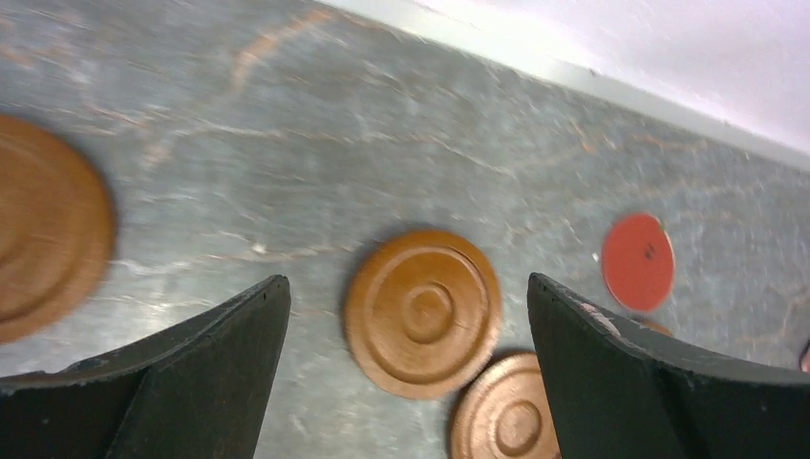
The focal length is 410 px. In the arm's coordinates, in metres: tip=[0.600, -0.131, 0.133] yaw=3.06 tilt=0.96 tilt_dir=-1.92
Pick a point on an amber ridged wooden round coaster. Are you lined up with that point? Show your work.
Amber ridged wooden round coaster: at (423, 301)
Spot straight below the gripper: (343, 266)
Error right in the picture ≈ 0.052 m
Error up in the picture ≈ -0.025 m
Picture right, in the arm's axes = (cos(yaw), sin(yaw)) = (cos(3.06), sin(3.06)) = (-0.997, 0.082)
Picture up, in the arm's axes = (-sin(yaw), cos(yaw)) = (-0.082, -0.997)
Move = error right × picture right + error up × picture up = 0.052 × (-0.997, 0.082) + (-0.025) × (-0.082, -0.997) = (-0.050, 0.029) m
Target = tip + move = (0.600, -0.131) + (-0.050, 0.029) = (0.550, -0.102) m
Length of the move = √((-0.050)² + 0.029²) = 0.058 m
Lined up (within 0.02 m)? 0.058 ≥ 0.02, so no
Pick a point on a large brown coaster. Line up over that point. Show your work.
Large brown coaster: at (501, 423)
Spot straight below the gripper: (343, 266)
Error right in the picture ≈ 0.113 m
Error up in the picture ≈ -0.115 m
Picture right, in the arm's axes = (cos(yaw), sin(yaw)) = (cos(3.06), sin(3.06)) = (-0.997, 0.082)
Picture up, in the arm's axes = (-sin(yaw), cos(yaw)) = (-0.082, -0.997)
Move = error right × picture right + error up × picture up = 0.113 × (-0.997, 0.082) + (-0.115) × (-0.082, -0.997) = (-0.103, 0.124) m
Target = tip + move = (0.600, -0.131) + (-0.103, 0.124) = (0.497, -0.007) m
Length of the move = √((-0.103)² + 0.124²) = 0.161 m
Lined up before the move (within 0.02 m)? 0.161 ≥ 0.02, so no
